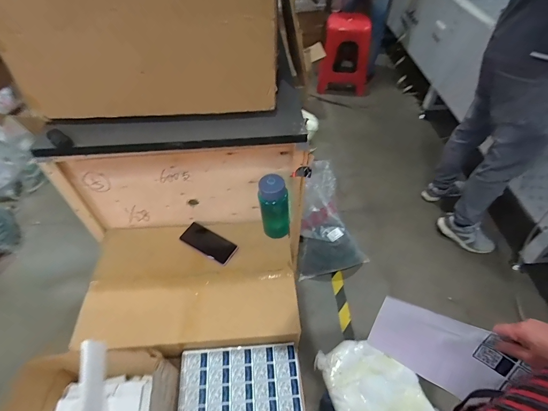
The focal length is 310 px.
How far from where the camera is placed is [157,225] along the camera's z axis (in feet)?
3.181

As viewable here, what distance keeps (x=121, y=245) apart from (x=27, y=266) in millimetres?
1162

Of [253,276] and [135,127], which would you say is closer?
[135,127]

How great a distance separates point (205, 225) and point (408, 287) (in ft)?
3.264

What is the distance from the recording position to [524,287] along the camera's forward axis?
1.404m

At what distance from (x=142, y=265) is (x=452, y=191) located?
1.660m

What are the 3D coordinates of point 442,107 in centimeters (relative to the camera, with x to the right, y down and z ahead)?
(118.4, -69.1, 219.2)

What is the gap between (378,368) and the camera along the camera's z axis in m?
0.931

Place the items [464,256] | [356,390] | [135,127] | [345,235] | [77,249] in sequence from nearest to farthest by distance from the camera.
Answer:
[135,127] → [356,390] → [345,235] → [464,256] → [77,249]

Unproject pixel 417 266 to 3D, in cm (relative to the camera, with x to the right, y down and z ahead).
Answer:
(69.2, 29.5, 150.0)

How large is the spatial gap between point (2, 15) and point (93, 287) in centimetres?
61.1

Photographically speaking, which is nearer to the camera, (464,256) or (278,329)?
(278,329)

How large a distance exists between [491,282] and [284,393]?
1.214 meters

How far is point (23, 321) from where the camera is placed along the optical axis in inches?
63.41

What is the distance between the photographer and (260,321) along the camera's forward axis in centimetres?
77.3

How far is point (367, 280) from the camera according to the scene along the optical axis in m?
1.421

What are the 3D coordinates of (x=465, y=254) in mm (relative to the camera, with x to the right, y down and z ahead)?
(964, 246, 1566)

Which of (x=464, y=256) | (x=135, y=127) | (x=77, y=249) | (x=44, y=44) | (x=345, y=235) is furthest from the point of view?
(x=77, y=249)

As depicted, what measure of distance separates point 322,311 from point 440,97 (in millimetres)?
1729

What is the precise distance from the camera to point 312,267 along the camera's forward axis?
145.5 centimetres

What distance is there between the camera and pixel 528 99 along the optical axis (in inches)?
41.56

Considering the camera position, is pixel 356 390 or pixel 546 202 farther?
pixel 546 202

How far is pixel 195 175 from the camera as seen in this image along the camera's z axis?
2.748 ft
